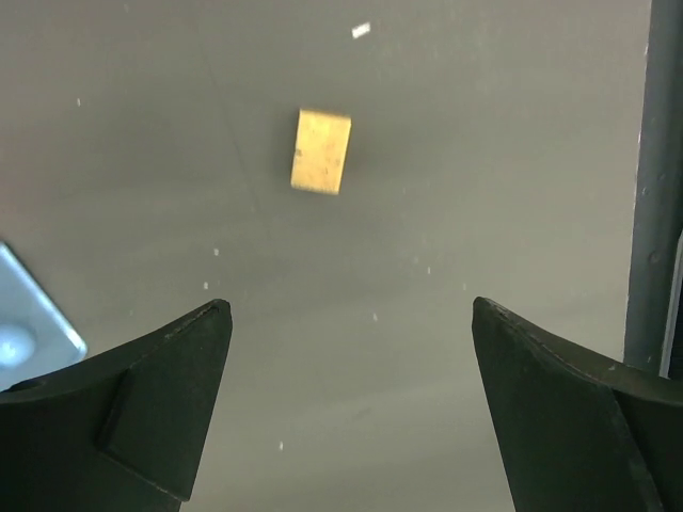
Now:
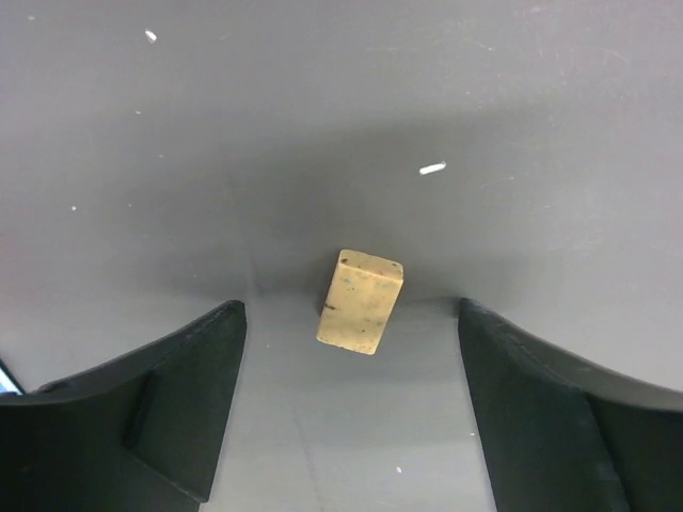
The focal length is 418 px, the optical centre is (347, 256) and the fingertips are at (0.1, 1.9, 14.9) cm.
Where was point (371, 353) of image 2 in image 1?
[336, 191]
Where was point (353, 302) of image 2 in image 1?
[315, 145]
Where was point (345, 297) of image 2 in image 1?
[308, 141]
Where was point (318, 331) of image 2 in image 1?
[291, 176]
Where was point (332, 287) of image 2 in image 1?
[297, 137]
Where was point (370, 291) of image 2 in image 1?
[327, 133]
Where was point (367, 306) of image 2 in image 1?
[326, 146]
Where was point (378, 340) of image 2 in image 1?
[339, 178]
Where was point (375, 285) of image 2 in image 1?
[330, 127]
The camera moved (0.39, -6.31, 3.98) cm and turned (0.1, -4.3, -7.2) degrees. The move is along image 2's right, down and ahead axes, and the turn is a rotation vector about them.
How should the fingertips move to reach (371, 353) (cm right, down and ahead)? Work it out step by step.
Same point in image 1: (336, 191)
Lens distortion: small
With the camera's turn undone = (336, 191) rotated by (-0.1, 4.3, 7.2) degrees = (376, 193)
Parallax in y = 193 − 353 = -160 px
Pixels from centre = 193 − 256 = -63 px
Depth = (focal length × move down − pixels from centre × move ahead) ÷ parallax = (418 × (-6.31) − (-63) × 3.98) ÷ (-160) = (-2637.58 − (-250.74)) ÷ (-160) = -2386.84 ÷ (-160) = 14.9 cm
Right of the camera = (x − centre x) × depth ÷ focal length = (371 − 347) × 14.9 ÷ 418 = 0.9 cm
Down from the camera = (y − centre y) × depth ÷ focal length = (353 − 256) × 14.9 ÷ 418 = 3.5 cm
From the fingertips = (right, down, depth) − fingertips = (0.9, 3.5, 14.9) − (0.1, 1.9, 14.9) = (0.8, 1.6, 0.0) cm
Between the fingers? yes
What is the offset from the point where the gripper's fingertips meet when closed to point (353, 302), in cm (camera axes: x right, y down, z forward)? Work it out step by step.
Same point in image 1: (315, 145)
Lens distortion: small
With the camera's turn undone = (315, 145) rotated by (-0.1, 4.3, 7.2) degrees = (360, 145)
Parallax in y = 145 − 302 = -157 px
Pixels from centre = 145 − 256 = -111 px
Depth = (focal length × move down − pixels from centre × move ahead) ÷ parallax = (418 × (-6.31) − (-111) × 3.98) ÷ (-157) = (-2637.58 − (-441.78)) ÷ (-157) = -2195.8 ÷ (-157) = 14.0 cm
Right of the camera = (x − centre x) × depth ÷ focal length = (353 − 347) × 14.0 ÷ 418 = 0.2 cm
Down from the camera = (y − centre y) × depth ÷ focal length = (302 − 256) × 14.0 ÷ 418 = 1.5 cm
From the fingertips = (right, down, depth) − fingertips = (0.2, 1.5, 14.0) − (0.1, 1.9, 14.9) = (0.1, -0.4, -0.9) cm
Between the fingers? yes
